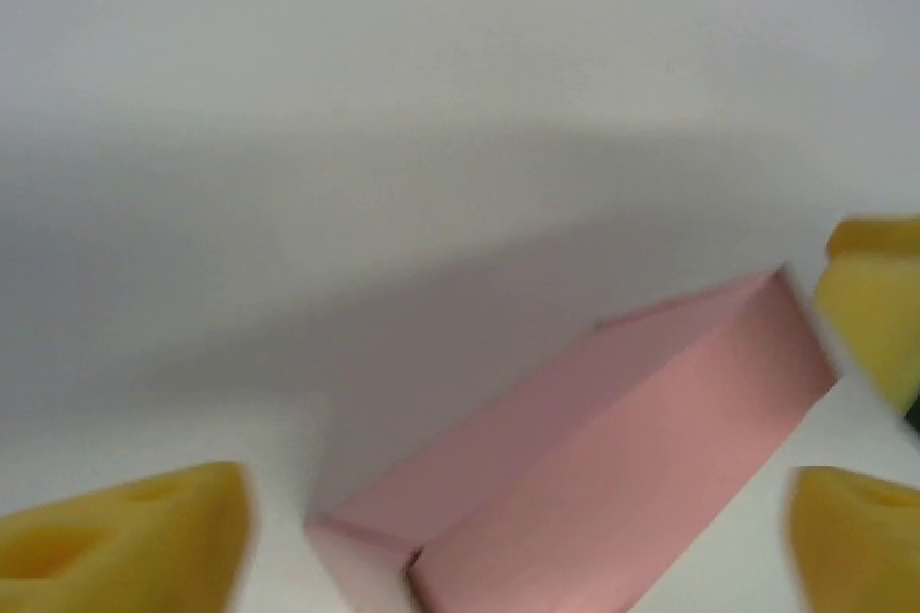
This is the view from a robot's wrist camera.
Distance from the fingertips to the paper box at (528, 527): 5.2 cm.
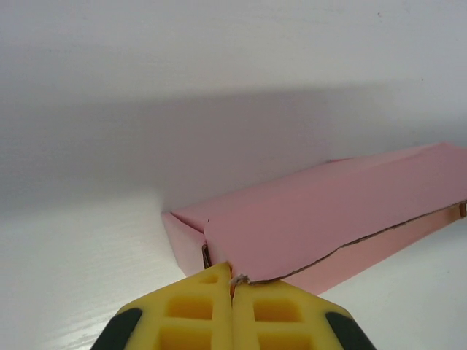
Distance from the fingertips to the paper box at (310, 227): 3.1 cm.
